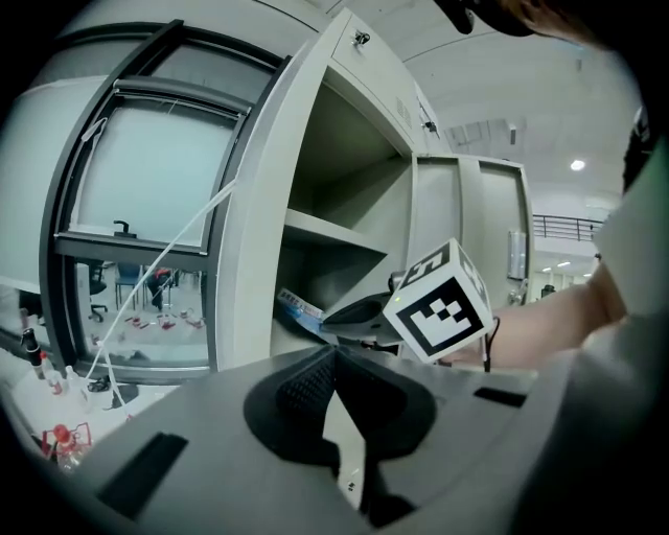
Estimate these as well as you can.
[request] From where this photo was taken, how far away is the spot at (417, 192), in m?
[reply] Maybe 0.291 m.
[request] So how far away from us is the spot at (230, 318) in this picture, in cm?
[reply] The camera is 12.0 cm from the spot at (230, 318).
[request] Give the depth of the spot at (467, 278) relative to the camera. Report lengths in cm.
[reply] 8.7 cm.
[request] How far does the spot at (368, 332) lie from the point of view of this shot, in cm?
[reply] The depth is 15.3 cm.
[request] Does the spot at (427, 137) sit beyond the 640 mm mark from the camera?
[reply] no
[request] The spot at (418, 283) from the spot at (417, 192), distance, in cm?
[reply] About 27.3 cm apart.
